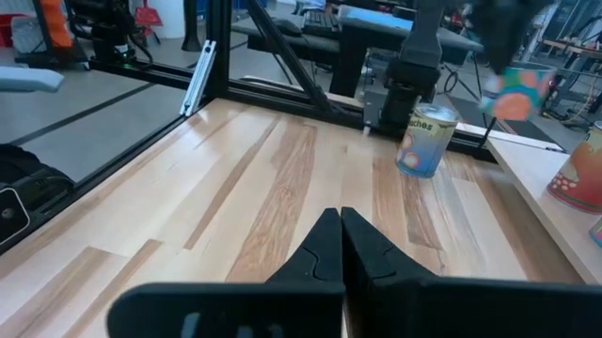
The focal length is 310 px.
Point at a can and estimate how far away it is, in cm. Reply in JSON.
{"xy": [434, 120], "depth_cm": 44.1}
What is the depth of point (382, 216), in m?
0.390
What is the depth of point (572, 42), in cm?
345.2
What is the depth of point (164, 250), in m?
0.293
